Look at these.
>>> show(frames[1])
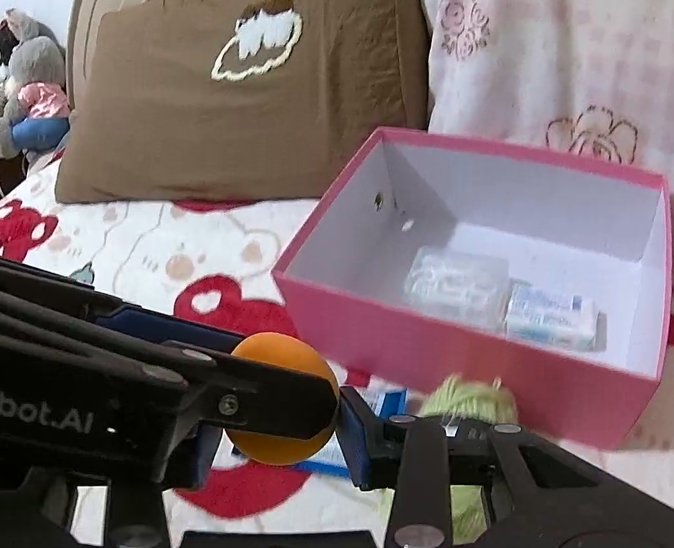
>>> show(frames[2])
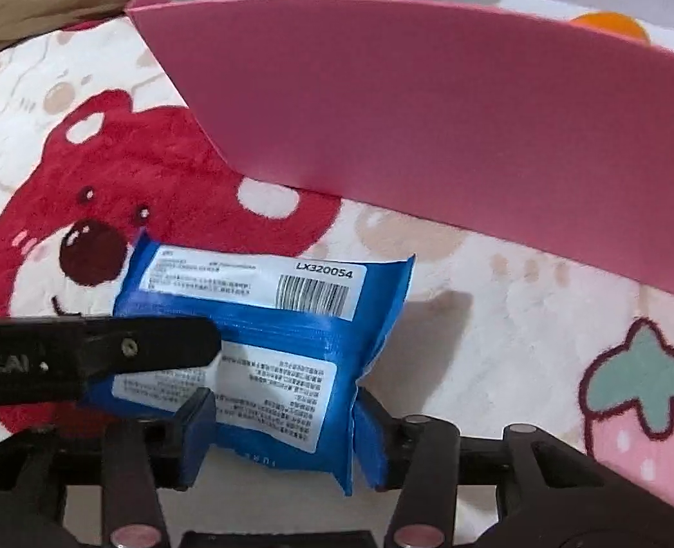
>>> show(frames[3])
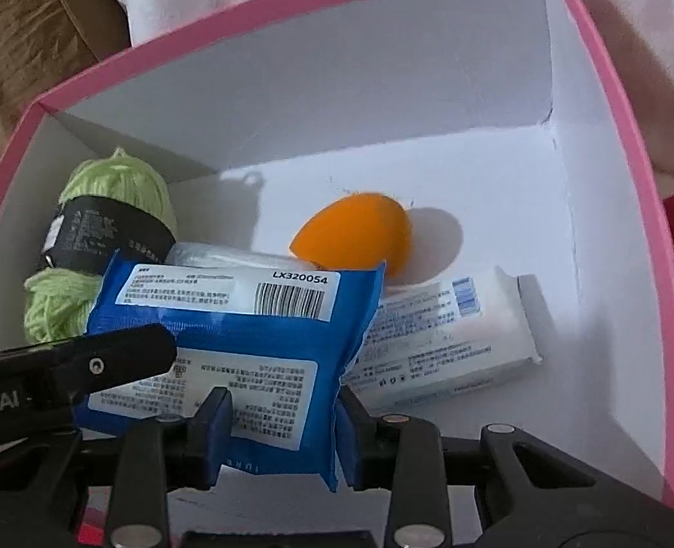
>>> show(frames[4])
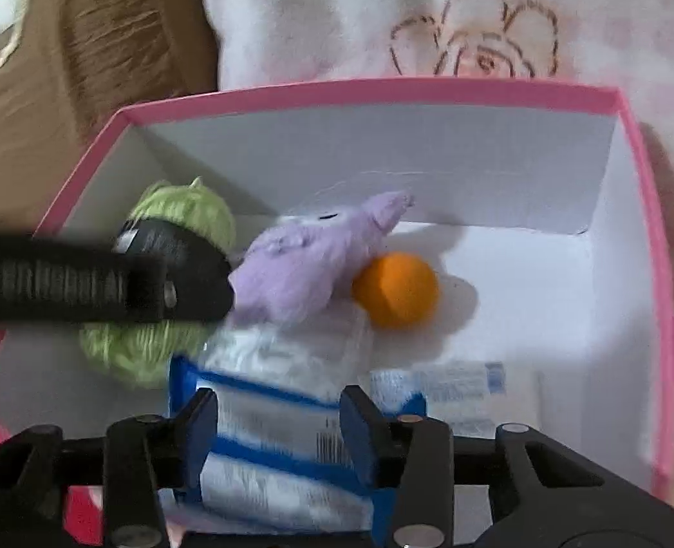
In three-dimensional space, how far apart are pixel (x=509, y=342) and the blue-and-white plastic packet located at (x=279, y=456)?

About 13.1cm

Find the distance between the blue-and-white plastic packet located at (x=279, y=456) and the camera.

About 19.0cm

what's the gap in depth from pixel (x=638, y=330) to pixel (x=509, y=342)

About 9.3cm

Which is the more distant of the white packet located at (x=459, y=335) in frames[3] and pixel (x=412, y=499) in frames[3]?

The white packet located at (x=459, y=335) in frames[3]

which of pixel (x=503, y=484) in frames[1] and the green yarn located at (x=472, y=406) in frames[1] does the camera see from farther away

The green yarn located at (x=472, y=406) in frames[1]

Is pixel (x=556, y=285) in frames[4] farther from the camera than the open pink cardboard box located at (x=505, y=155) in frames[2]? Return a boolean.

True

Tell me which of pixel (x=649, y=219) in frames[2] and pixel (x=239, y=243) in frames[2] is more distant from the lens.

Pixel (x=239, y=243) in frames[2]

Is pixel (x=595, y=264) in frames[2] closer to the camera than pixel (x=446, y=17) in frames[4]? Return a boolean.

True

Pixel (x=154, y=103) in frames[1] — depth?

About 63.2cm

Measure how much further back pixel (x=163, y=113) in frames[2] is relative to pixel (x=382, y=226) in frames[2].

About 6.8cm

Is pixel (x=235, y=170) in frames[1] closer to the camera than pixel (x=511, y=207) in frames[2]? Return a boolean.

False

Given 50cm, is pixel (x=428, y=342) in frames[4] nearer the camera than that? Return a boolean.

True

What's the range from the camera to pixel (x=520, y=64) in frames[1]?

About 39.8cm

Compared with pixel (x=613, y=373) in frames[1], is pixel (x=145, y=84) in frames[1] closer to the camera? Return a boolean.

False

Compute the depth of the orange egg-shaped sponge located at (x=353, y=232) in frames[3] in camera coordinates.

About 20.1cm

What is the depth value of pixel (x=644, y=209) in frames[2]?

About 13.6cm

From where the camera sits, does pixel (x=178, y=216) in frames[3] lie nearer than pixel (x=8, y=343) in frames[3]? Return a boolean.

False

